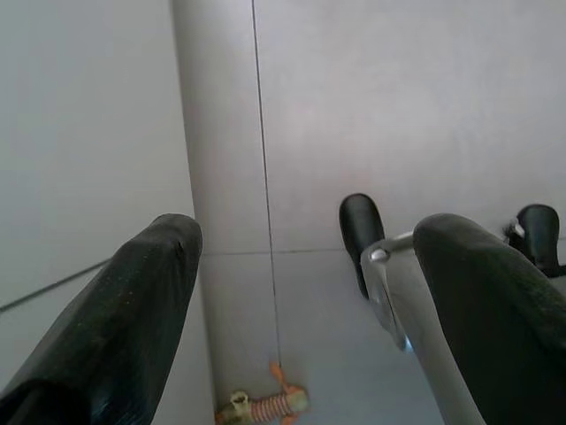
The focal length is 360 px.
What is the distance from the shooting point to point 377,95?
606 millimetres

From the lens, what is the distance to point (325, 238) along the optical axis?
65.8cm

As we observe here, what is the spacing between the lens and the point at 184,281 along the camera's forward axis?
87 mm

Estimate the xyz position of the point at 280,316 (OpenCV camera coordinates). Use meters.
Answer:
(-0.009, 0.201, 0.689)

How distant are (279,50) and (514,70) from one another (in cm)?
38.3

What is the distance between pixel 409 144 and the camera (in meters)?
0.617

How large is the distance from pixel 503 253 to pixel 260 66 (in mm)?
609

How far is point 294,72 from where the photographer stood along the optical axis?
2.012ft

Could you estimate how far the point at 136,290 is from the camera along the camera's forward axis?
0.065 m

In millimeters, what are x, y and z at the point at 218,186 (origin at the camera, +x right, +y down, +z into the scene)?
(-122, -46, 659)

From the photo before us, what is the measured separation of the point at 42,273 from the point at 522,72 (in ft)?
2.313

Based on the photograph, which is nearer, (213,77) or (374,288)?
(374,288)

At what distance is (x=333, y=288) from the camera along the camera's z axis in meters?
0.670

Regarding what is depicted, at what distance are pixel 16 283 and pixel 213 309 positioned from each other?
1.485 ft

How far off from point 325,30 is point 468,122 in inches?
11.21

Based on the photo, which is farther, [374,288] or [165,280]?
[374,288]

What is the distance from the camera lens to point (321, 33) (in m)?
0.599

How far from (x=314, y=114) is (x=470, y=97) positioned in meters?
0.258

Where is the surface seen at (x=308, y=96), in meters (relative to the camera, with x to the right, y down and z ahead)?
(0.039, -0.196, 0.618)

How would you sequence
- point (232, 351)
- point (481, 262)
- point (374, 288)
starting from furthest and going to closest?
point (232, 351), point (374, 288), point (481, 262)

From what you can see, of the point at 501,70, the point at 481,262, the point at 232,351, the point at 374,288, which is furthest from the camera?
the point at 232,351

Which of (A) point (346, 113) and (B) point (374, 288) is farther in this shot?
(A) point (346, 113)

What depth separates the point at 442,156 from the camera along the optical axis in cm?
61.4
